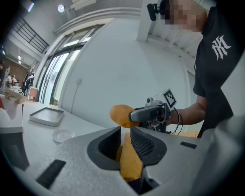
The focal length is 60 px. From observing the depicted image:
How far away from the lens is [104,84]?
78.3 cm

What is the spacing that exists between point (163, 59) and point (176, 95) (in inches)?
28.79

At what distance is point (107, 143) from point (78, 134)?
0.432 metres

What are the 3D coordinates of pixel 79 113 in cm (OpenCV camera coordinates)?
(-64.9, 22.9, 71.6)

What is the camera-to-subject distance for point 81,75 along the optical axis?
80.6 centimetres

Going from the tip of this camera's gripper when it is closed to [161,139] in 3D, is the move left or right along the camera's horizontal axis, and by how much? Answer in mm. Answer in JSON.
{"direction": "right", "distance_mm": 42}

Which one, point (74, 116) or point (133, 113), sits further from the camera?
point (74, 116)

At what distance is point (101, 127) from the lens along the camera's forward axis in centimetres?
53.4

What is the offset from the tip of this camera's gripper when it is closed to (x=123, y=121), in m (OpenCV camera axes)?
(-0.007, 0.005, 0.026)

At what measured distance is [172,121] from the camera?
0.622 feet

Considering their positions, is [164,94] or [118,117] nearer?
[118,117]

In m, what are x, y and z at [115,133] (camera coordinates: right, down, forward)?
(-0.013, 0.059, 0.087)

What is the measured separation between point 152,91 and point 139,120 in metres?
0.768

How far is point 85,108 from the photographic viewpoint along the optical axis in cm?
72.9

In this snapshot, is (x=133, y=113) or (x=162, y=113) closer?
(x=133, y=113)

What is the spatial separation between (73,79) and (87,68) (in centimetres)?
33.1

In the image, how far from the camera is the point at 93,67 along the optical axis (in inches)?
32.64

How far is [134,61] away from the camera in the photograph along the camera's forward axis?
0.850 metres

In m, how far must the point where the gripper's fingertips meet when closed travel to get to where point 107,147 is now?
0.056

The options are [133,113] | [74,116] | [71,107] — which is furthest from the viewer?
[71,107]

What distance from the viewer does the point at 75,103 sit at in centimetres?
73.9

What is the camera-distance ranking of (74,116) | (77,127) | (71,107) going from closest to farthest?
(77,127), (74,116), (71,107)

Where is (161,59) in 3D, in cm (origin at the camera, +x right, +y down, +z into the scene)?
(73.9, -75.3, 88.0)

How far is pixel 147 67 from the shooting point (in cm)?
83.9

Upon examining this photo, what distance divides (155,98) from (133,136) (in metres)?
0.165

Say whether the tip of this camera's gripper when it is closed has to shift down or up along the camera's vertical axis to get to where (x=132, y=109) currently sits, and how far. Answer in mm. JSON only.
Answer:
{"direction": "up", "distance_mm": 21}
